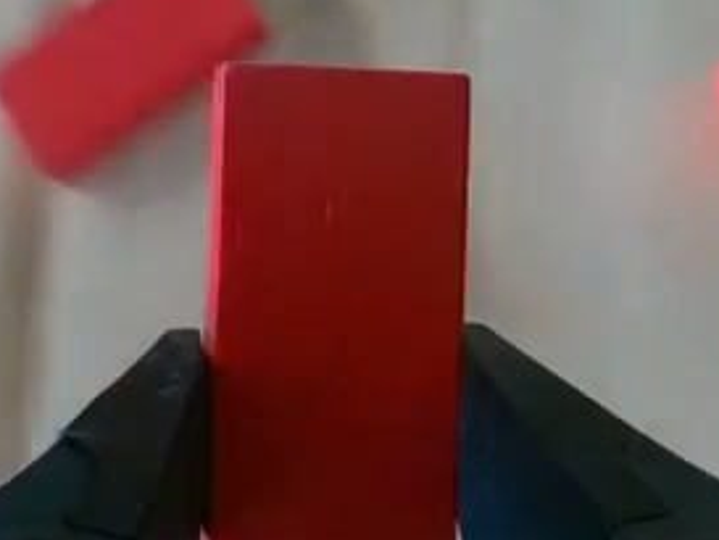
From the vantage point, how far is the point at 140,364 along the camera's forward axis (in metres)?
0.092

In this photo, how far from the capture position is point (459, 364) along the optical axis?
98 mm

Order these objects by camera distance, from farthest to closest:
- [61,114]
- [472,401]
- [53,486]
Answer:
[61,114] → [472,401] → [53,486]

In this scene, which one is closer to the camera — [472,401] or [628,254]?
[472,401]

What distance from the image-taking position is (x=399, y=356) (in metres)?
0.097

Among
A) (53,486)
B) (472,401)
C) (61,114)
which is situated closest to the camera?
(53,486)

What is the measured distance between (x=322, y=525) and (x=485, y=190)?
111 mm

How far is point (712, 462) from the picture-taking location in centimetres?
18.9

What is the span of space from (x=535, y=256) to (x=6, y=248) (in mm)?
121

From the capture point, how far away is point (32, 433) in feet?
0.627

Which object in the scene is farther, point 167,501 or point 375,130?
point 375,130

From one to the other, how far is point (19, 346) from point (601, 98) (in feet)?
0.469

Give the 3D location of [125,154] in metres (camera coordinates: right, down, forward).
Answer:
(-0.055, -0.027, 0.194)

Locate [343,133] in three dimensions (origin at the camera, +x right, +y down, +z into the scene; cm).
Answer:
(-0.2, -1.6, 9.6)

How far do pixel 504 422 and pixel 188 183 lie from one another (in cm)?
12.6

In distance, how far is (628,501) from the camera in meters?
0.069

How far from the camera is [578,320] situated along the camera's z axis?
190 millimetres

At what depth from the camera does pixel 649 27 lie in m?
0.193

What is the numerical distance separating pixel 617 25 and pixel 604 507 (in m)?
0.150

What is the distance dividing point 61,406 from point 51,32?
0.085 meters

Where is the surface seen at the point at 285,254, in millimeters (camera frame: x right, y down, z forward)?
(-8, -2, 96)

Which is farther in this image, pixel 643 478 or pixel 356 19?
pixel 356 19

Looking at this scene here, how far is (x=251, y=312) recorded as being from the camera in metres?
0.095
